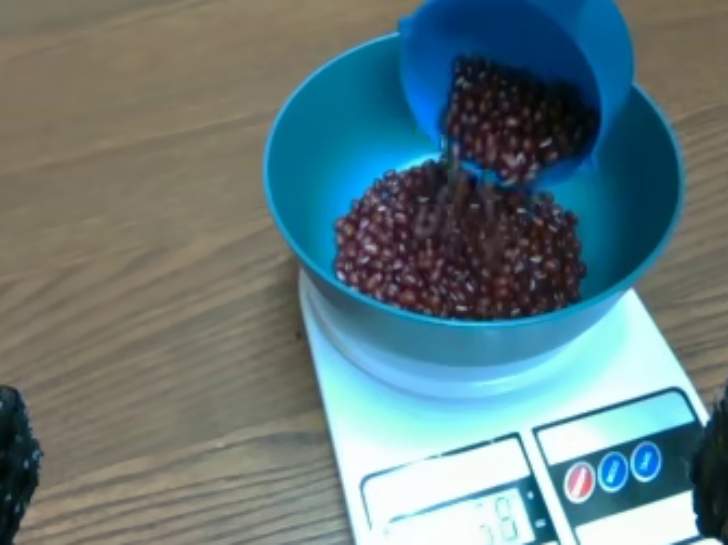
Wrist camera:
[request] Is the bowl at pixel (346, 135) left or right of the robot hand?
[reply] left
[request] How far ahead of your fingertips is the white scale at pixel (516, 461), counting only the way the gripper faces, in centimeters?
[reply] 13.3 cm
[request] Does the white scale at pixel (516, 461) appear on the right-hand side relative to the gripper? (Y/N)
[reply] Y
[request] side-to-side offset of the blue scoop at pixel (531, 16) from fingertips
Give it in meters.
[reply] 0.052 m right
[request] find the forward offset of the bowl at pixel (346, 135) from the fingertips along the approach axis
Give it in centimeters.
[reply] 25.2 cm
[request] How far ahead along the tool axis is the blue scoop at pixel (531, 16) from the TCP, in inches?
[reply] 6.8 in
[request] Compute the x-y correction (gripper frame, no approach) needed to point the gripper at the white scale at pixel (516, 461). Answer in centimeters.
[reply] 5.5 cm right, then 15.3 cm down
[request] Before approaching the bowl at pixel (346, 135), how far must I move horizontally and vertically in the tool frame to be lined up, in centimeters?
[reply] 1.6 cm left, then 6.2 cm down
